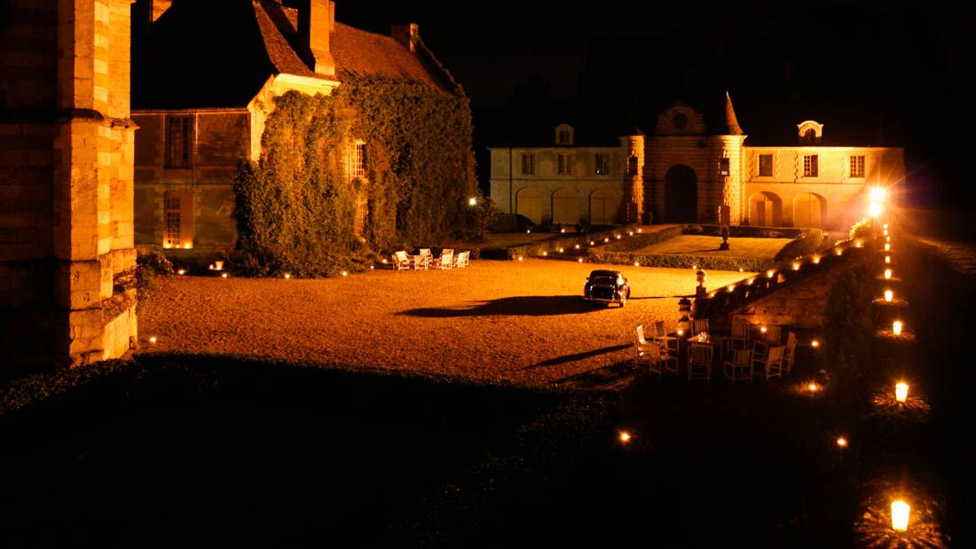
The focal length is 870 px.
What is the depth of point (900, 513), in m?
6.15
